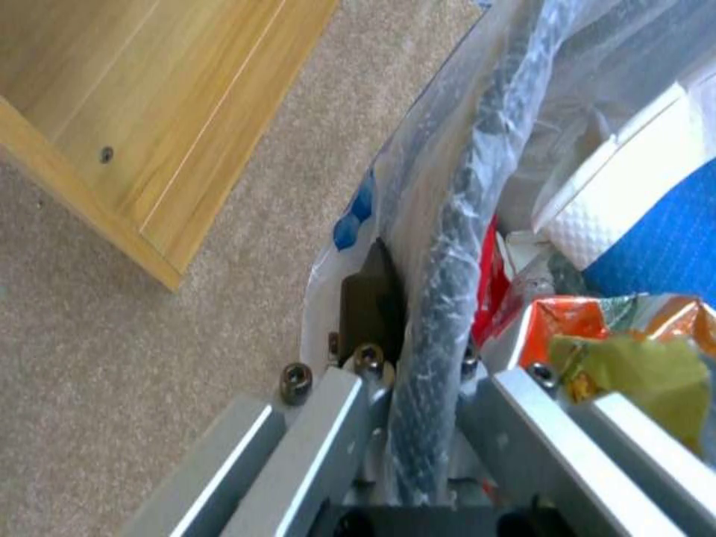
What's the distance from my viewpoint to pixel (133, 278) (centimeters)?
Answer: 41.4 cm
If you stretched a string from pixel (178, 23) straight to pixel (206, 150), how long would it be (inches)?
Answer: 4.6 in
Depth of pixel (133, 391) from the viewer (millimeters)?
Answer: 382 mm
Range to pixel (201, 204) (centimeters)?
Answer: 40.2 cm
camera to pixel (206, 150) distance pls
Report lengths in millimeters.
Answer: 378 mm
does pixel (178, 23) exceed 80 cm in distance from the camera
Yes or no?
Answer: no
